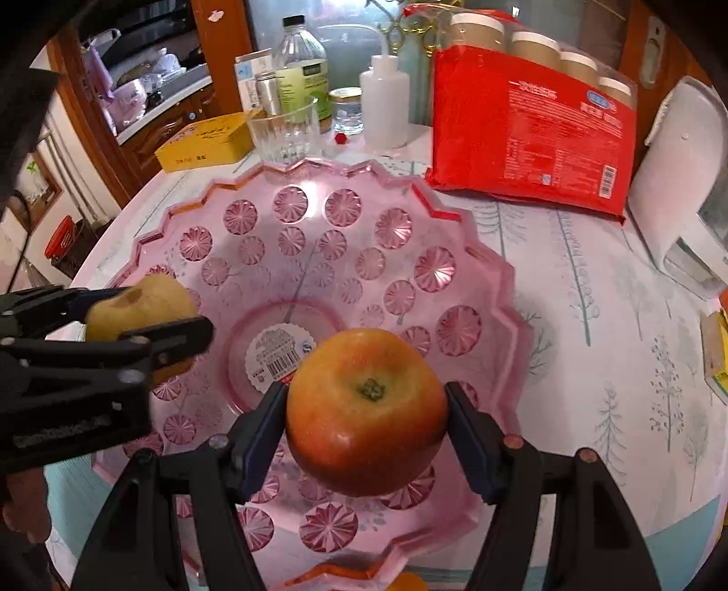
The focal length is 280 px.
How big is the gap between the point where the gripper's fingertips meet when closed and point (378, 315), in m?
0.069

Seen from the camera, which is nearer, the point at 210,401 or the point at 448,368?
the point at 448,368

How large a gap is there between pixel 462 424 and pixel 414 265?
0.374 feet

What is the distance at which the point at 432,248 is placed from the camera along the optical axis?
169mm

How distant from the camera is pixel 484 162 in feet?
0.721

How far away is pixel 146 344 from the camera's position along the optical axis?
0.079 meters

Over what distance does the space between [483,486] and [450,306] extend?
0.107m

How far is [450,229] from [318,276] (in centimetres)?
10.4

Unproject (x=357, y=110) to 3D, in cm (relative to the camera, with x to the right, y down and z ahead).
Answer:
(-1.0, -27.9, 30.9)

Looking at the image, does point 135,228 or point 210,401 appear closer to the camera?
point 210,401

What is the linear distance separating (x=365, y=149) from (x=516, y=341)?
0.315m

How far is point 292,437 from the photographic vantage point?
93mm

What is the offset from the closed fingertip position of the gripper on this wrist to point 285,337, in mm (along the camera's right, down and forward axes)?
(-57, -19, 62)

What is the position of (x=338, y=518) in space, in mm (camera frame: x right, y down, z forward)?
(-12, 95, 103)

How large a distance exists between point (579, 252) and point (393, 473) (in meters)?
0.291

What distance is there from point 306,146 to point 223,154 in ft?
0.490

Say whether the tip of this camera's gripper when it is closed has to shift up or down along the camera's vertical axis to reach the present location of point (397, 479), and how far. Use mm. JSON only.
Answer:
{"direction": "down", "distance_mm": 22}

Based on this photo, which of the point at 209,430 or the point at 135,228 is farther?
the point at 135,228

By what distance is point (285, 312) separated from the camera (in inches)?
8.02

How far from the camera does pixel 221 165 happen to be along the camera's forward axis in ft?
1.079

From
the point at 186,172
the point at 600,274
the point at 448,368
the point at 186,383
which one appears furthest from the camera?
the point at 186,172

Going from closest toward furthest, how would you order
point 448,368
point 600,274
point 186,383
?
point 448,368 → point 186,383 → point 600,274

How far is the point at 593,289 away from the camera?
0.207 meters

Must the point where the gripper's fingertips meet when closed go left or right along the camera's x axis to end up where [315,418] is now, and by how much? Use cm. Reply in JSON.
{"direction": "left", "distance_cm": 1.8}

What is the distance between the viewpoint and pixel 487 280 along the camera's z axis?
138mm

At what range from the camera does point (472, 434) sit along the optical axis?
0.259 ft

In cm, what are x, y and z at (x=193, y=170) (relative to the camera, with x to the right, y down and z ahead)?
(-27.1, -22.5, 33.5)
